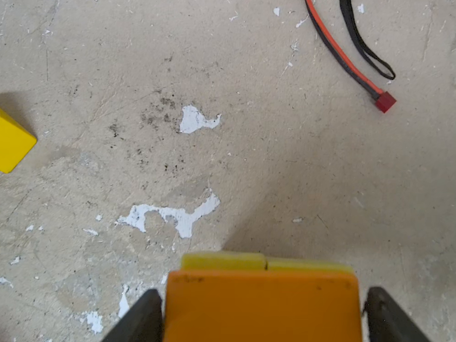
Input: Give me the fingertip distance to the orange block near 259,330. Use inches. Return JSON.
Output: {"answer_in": 0.3}
